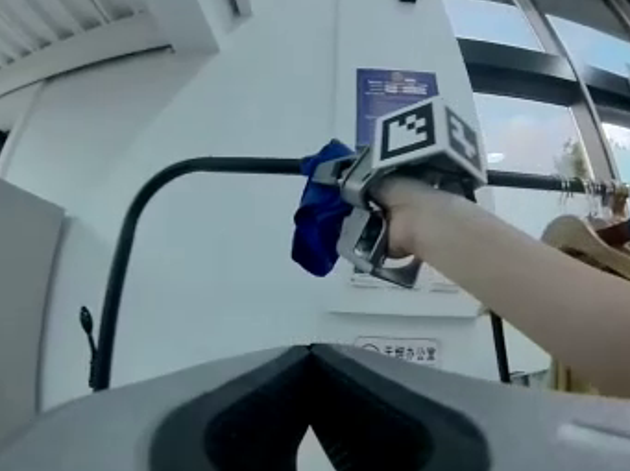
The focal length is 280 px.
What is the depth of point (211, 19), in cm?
99.9
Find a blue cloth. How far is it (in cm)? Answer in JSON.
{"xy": [320, 213], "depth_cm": 33.0}
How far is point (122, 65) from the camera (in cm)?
118.5
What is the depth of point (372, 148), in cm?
24.8
